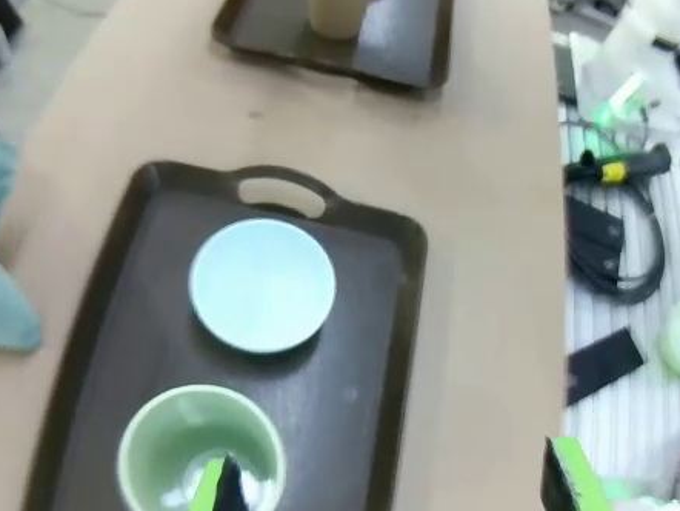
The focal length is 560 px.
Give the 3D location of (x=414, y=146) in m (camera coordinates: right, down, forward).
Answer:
(0.081, -0.119, 0.601)

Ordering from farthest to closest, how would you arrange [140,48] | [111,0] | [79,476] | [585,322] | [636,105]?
[111,0], [636,105], [585,322], [140,48], [79,476]

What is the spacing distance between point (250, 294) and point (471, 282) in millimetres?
222

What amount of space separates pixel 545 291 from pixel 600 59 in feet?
1.834

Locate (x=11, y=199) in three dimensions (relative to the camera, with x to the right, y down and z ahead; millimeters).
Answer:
(-336, -59, 504)

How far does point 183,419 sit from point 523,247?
389 millimetres

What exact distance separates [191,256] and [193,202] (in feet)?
0.192

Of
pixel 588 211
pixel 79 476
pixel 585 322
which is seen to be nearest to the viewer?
pixel 79 476

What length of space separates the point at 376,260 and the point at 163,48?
36.6 cm

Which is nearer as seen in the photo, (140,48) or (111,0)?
(140,48)

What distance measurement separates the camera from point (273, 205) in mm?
536

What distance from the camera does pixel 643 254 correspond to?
29.98 inches

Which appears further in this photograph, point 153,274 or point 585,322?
point 585,322

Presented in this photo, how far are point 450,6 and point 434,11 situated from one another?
2.7 centimetres

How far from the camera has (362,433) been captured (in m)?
0.449

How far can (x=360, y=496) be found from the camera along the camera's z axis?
1.393ft

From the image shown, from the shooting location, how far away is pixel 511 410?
47.9 centimetres

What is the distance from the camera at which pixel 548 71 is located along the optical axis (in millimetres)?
703

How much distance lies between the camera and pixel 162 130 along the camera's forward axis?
565 mm

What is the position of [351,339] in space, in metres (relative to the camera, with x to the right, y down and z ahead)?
(0.010, 0.073, 0.485)

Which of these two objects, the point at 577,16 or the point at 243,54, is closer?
the point at 243,54

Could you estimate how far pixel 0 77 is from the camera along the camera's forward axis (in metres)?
1.702

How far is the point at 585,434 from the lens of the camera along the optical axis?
620mm
